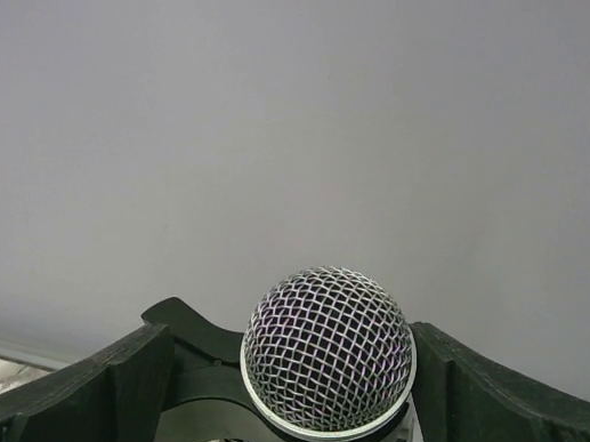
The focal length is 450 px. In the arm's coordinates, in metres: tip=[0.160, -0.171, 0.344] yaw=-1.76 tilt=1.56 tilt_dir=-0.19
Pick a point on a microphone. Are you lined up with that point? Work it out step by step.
Microphone: at (329, 356)
Going straight down, the gripper lands at: (287, 335)
Offset right in the image ≈ 0.011 m
Offset up in the image ≈ -0.022 m
Image right, in the arm's axes = (cos(yaw), sin(yaw)) = (cos(-1.76), sin(-1.76)) = (-0.188, -0.982)
Image up, in the arm's axes = (-sin(yaw), cos(yaw)) = (0.982, -0.188)
Move = offset right × image right + offset up × image up = 0.011 × (-0.188, -0.982) + (-0.022) × (0.982, -0.188) = (-0.024, -0.007) m
New position = tip + move = (0.160, -0.171) + (-0.024, -0.007) = (0.136, -0.178) m
Distance to move = √((-0.024)² + (-0.007)²) = 0.025 m
Lined up (within 0.02 m)? 0.025 ≥ 0.02, so no
